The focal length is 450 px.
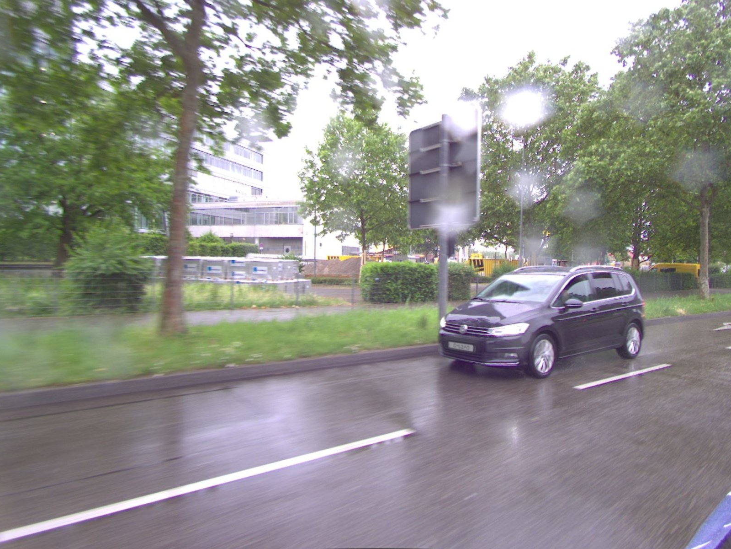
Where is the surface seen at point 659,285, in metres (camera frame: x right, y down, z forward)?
(22.88, 0.79, 34.66)

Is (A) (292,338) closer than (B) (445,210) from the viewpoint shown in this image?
Yes

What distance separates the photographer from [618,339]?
7644 mm

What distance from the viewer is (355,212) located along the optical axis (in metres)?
35.1

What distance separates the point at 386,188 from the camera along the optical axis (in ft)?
105

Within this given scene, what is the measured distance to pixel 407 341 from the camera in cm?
858

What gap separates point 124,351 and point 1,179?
60.0ft

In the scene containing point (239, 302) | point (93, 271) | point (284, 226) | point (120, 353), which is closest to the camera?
point (120, 353)

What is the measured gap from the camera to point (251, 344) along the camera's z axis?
750 cm

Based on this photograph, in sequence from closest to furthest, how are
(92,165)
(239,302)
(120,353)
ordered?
1. (120,353)
2. (92,165)
3. (239,302)

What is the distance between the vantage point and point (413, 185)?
12.5 meters

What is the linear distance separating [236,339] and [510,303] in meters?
4.70

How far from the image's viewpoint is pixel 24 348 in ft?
23.4

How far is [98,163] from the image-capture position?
10.9 m

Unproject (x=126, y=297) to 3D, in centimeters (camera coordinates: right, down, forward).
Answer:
(-764, 71, 1476)

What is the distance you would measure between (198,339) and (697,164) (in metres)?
20.1

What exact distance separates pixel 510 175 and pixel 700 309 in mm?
15345

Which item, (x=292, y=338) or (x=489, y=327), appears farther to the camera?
(x=292, y=338)

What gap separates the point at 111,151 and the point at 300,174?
20.9 meters

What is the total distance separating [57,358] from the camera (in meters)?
6.53

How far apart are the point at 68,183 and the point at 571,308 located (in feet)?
60.0

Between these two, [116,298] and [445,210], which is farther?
[116,298]

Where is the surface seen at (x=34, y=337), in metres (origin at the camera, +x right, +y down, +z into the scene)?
(-5.01, 0.92, 7.06)
